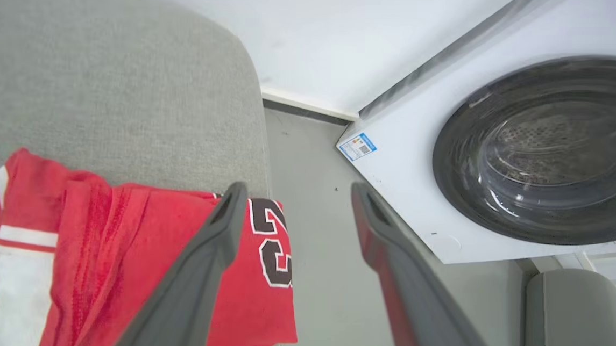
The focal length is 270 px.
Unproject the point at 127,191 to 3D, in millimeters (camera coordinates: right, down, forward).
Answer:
(-119, 12, 167)

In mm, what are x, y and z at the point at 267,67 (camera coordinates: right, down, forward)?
(-101, -263, 650)

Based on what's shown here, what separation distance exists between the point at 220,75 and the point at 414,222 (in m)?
0.873

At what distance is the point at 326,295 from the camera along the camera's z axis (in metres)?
0.661

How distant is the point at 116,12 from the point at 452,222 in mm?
964

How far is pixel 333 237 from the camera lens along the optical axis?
76.9 centimetres

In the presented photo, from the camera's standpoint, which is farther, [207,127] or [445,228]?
[445,228]

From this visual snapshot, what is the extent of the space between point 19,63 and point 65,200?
0.421 feet

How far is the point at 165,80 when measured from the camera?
0.821ft

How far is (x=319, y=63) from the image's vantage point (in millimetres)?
660

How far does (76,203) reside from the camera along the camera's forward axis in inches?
5.76

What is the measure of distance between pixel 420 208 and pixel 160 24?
866 mm

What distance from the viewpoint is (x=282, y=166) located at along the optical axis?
0.748 meters

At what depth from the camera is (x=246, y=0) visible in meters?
0.482

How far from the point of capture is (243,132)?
29.2 centimetres

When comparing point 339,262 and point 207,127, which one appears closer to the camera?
point 207,127

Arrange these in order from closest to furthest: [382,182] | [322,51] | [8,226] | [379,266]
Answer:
[379,266]
[8,226]
[322,51]
[382,182]

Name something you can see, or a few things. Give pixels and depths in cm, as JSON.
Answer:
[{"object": "washing machine", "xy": [415, 161], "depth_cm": 77.4}, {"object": "floor", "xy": [324, 285], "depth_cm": 67.8}]
